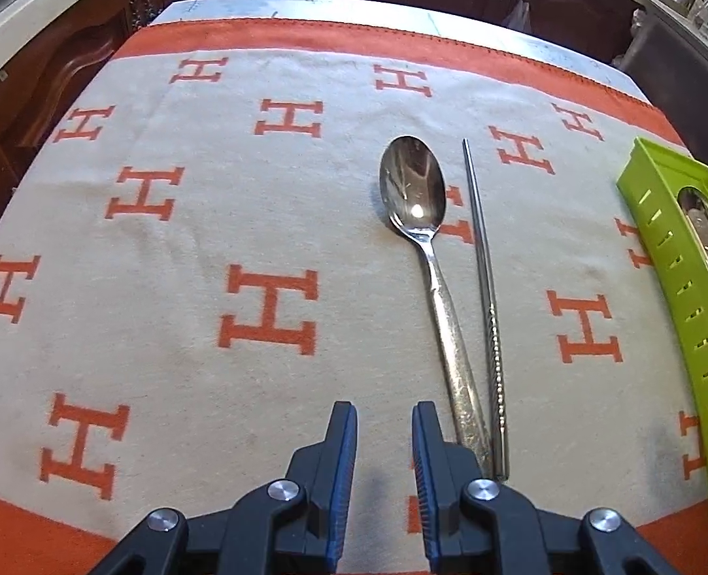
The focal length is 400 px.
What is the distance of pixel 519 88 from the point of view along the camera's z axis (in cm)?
33.1

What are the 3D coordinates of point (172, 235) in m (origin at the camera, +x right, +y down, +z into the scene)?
(-0.100, -0.029, 0.205)

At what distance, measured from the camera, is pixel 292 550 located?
0.064 metres

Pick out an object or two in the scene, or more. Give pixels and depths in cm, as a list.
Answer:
- cloth (187,258): 19.9 cm
- thin metal chopstick (488,310): 20.0 cm

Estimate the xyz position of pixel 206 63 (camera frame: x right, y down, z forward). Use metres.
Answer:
(-0.132, -0.196, 0.298)

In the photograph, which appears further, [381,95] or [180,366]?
[381,95]

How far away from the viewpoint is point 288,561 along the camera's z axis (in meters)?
0.064

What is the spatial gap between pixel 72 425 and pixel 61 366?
0.031 m

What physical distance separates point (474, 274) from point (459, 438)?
90mm

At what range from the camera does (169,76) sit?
11.22 inches

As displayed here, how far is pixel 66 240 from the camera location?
0.647 feet

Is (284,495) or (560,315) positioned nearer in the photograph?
(284,495)

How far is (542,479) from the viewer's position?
0.158 m

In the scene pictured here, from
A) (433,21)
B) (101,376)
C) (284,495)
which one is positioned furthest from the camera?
(433,21)

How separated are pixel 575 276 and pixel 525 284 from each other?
4.1 cm

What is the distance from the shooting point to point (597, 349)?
19.7 cm

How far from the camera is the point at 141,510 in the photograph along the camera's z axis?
0.443 feet

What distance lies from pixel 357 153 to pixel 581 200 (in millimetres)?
166
